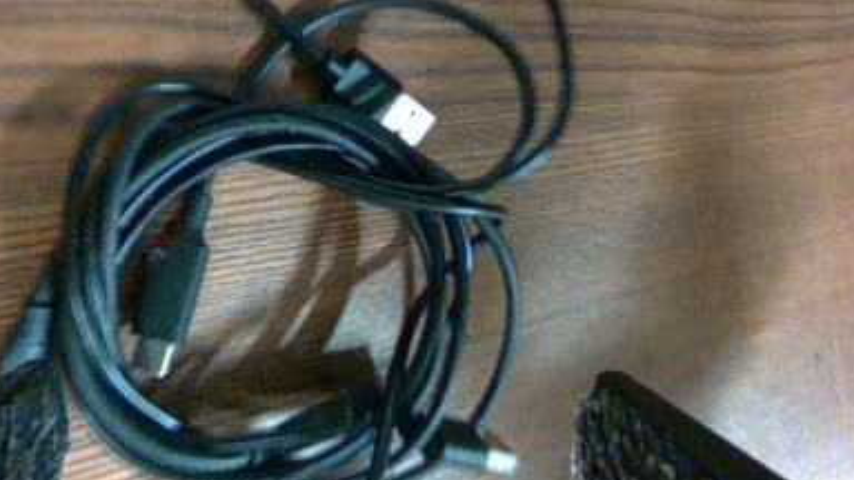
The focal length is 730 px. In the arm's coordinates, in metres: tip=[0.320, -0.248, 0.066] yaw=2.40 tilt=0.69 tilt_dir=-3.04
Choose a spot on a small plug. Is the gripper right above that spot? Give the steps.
Small plug: at (176, 263)
Spot straight below the gripper: (177, 315)
Error right in the picture ≈ 0.000 m
Error up in the picture ≈ 0.011 m
Picture right, in the arm's axes = (cos(yaw), sin(yaw)) = (cos(2.40), sin(2.40)) = (-0.737, 0.675)
Picture up, in the arm's axes = (-sin(yaw), cos(yaw)) = (-0.675, -0.737)
Move = error right * picture right + error up * picture up = 0.000 * (-0.737, 0.675) + 0.011 * (-0.675, -0.737) = (-0.007, -0.008) m
Goal = tip + move = (0.320, -0.248) + (-0.007, -0.008) = (0.313, -0.256) m
Distance to move = sqrt((-0.007)^2 + (-0.008)^2) = 0.011 m
Lined up (within 0.02 m)? 0.011 < 0.02, so yes
